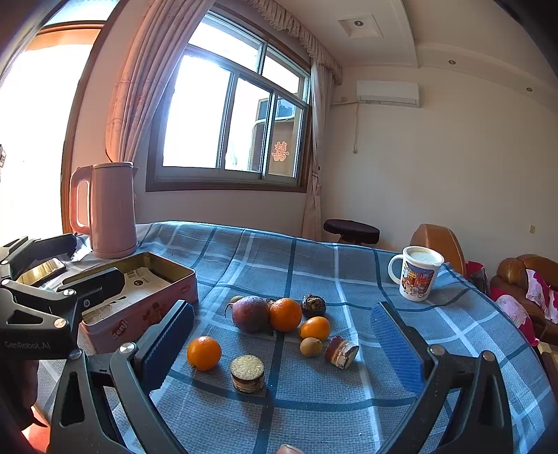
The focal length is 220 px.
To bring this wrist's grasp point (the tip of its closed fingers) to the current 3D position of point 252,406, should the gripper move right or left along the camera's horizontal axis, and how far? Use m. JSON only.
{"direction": "left", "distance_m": 0.029}

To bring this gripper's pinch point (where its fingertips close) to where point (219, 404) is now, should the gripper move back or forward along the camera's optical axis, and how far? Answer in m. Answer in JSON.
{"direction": "forward", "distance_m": 0.023}

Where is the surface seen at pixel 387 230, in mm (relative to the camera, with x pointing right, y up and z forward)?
(1246, 120, 2299)

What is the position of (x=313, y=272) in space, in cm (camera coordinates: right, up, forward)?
(7.1, -7.2, 46.8)

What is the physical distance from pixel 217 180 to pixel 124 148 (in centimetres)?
77.1

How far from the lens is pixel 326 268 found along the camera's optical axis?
477 millimetres

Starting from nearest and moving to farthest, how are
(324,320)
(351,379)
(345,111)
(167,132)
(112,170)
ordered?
(351,379), (324,320), (112,170), (167,132), (345,111)

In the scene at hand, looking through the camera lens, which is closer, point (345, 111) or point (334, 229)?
point (334, 229)

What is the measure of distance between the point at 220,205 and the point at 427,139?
2.30m

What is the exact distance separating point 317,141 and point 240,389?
2512 millimetres

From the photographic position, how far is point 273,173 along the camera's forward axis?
86.32 inches

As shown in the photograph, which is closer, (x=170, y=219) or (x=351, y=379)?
(x=351, y=379)

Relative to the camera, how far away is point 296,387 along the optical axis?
0.615 ft

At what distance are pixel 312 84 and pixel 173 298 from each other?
2560mm

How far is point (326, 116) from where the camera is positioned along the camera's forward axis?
7.601 feet

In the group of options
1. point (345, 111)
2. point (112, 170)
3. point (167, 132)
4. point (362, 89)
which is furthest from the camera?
point (345, 111)

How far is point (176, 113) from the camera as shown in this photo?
112.7 cm

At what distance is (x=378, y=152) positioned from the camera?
220.6 cm

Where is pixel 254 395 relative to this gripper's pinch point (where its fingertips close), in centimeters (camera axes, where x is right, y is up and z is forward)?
(-2.8, -11.7, 4.2)

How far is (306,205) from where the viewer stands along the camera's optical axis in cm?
256.2

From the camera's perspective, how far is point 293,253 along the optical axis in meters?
0.50

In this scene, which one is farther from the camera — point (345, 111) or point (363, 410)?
point (345, 111)

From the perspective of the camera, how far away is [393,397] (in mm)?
165

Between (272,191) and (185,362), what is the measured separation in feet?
6.41

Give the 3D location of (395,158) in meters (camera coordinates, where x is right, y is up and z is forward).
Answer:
(1.316, 0.949, 2.097)

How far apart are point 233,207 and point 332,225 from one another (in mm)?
1028

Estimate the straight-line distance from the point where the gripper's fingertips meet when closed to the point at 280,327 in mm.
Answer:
160
